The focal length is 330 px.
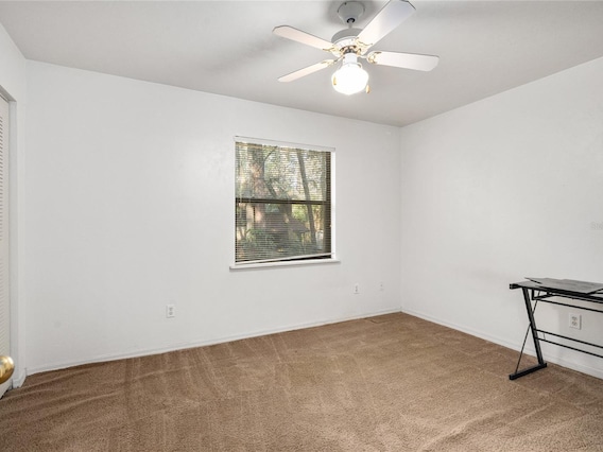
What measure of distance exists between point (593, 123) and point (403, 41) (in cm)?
169

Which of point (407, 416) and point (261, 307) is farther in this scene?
point (261, 307)

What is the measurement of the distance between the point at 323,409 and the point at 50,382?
6.58 ft

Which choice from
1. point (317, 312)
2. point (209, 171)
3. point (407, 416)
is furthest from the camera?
point (317, 312)

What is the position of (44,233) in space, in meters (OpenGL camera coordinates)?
(-2.03, -0.06, -2.54)

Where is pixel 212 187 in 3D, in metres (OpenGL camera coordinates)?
(-0.87, 0.38, -3.23)

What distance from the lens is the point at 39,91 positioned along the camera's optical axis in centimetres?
252

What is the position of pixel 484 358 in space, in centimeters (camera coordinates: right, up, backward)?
(160, -116, -298)

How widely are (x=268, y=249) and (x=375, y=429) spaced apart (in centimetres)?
205

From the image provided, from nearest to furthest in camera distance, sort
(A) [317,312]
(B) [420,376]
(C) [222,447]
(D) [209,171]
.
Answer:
(C) [222,447] < (B) [420,376] < (D) [209,171] < (A) [317,312]

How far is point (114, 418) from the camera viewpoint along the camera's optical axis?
2.00 meters

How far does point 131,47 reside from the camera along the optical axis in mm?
2341

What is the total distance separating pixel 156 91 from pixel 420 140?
304cm

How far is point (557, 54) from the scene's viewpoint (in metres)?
2.56

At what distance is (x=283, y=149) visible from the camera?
3678mm

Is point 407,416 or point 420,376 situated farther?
point 420,376

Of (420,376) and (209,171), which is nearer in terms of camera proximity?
(420,376)

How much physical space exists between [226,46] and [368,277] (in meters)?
3.01

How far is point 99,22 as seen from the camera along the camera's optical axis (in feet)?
6.72

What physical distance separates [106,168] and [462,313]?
150 inches

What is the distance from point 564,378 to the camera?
265 cm

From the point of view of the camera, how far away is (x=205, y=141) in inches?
126

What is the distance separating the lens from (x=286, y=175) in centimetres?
369
